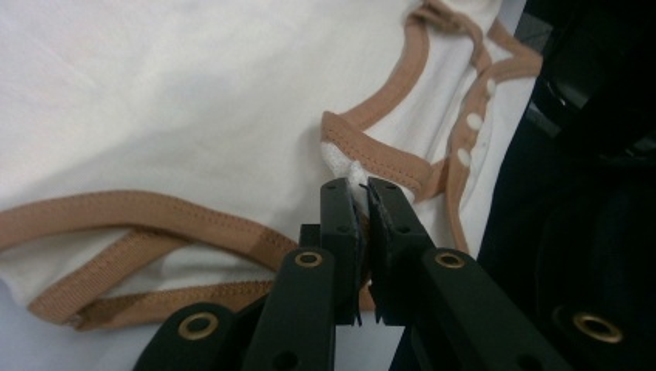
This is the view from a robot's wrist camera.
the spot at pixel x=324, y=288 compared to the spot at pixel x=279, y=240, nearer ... spot at pixel x=324, y=288
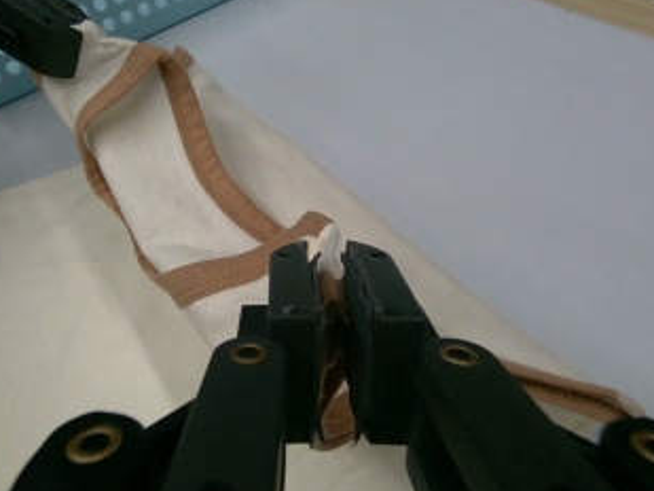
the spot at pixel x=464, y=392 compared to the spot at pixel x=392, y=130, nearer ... spot at pixel x=464, y=392
